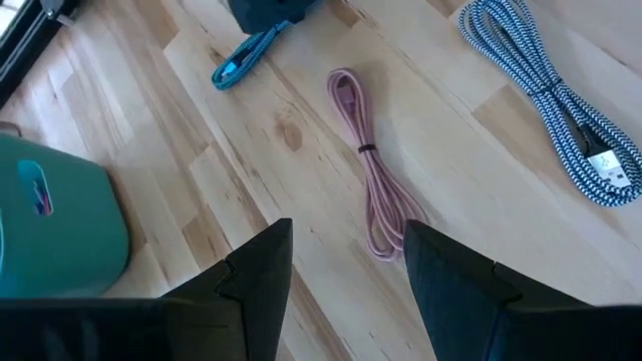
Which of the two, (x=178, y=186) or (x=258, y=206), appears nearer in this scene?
(x=258, y=206)

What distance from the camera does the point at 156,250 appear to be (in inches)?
13.40

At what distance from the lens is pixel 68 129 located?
1.435 ft

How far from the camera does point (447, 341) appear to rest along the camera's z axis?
0.079m

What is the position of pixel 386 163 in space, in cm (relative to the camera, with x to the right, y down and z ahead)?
(4.9, -1.5, 25.4)

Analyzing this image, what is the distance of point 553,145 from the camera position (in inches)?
8.30

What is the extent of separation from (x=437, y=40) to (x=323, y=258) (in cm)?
19.4

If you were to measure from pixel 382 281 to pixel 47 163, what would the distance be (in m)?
0.334

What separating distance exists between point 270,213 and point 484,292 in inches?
9.45

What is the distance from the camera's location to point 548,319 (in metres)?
0.049

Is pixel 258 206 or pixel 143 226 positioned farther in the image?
pixel 143 226

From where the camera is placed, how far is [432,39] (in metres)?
0.253

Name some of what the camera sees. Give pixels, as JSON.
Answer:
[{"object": "pink cable", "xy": [373, 174]}]

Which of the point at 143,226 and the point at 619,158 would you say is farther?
the point at 143,226

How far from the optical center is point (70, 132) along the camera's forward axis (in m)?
0.434

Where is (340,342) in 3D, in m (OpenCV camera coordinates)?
(0.013, 0.122, 0.249)

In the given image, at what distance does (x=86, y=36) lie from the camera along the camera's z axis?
45.1 centimetres
